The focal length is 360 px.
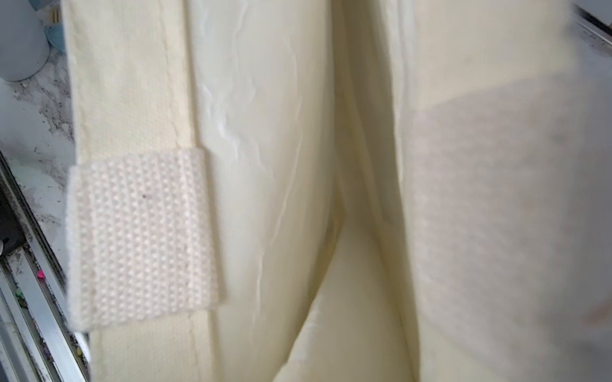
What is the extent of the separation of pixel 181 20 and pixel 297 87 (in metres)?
0.030

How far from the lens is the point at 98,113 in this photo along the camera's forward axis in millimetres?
76

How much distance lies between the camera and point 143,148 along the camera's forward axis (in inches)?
3.02

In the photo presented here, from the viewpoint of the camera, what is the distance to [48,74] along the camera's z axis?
510mm

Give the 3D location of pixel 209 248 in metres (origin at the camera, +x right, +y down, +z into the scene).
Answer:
(-0.022, 0.012, 0.077)

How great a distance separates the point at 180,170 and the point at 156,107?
0.014 m

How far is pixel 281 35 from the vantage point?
0.285 ft

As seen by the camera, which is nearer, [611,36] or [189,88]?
[189,88]

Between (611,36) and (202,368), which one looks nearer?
(202,368)

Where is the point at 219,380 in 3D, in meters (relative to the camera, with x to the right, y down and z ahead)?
(-0.020, 0.040, 0.076)

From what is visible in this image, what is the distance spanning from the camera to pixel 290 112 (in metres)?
0.088

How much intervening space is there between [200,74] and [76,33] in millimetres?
29

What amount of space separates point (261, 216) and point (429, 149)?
3.9 cm

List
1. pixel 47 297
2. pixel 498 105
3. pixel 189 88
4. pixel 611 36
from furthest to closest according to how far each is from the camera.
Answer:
1. pixel 611 36
2. pixel 47 297
3. pixel 189 88
4. pixel 498 105

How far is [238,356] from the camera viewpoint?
79 mm

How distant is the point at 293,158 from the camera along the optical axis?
0.287 ft

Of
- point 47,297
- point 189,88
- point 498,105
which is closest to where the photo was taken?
point 498,105

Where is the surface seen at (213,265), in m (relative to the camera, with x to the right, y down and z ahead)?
(-0.021, 0.016, 0.078)

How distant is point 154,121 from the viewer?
78mm

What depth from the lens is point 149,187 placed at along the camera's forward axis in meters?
0.075

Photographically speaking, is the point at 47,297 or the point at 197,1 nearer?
the point at 197,1

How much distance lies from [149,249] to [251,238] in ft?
0.075

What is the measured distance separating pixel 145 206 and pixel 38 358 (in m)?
0.418
